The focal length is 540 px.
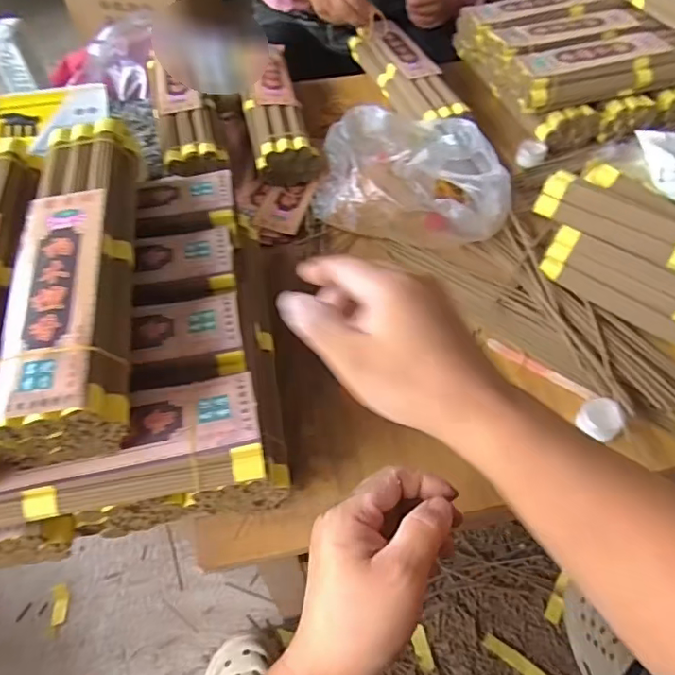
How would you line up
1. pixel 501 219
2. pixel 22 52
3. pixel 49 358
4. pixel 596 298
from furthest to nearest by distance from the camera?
pixel 22 52, pixel 501 219, pixel 596 298, pixel 49 358

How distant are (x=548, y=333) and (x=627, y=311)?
0.09 m

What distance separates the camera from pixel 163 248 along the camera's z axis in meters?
0.49

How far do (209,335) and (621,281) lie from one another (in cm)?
43.5

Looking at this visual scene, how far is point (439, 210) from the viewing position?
2.077 feet

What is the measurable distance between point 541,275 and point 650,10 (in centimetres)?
49.0

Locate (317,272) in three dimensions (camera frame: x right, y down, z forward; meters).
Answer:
(-0.014, -0.044, 0.367)

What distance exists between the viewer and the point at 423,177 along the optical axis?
66.1cm

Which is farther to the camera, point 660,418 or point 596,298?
point 596,298

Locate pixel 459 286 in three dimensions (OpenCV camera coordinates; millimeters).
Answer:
(140, -58, 621)

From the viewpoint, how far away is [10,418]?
1.044ft

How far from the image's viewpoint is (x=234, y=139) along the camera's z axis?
807 mm

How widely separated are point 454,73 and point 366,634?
92.7cm

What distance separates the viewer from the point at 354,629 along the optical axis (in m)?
0.28

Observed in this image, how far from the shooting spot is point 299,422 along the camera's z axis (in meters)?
0.53

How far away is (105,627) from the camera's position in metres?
0.81

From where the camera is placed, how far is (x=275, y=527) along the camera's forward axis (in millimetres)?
461

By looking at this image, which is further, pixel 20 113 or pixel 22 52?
pixel 22 52

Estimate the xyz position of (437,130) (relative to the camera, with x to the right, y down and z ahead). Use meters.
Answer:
(0.131, -0.271, 0.714)

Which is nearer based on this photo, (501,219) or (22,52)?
(501,219)

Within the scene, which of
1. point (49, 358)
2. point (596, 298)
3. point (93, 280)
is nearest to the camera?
point (49, 358)

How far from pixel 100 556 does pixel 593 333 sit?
79.0 centimetres

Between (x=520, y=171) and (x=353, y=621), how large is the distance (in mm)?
669
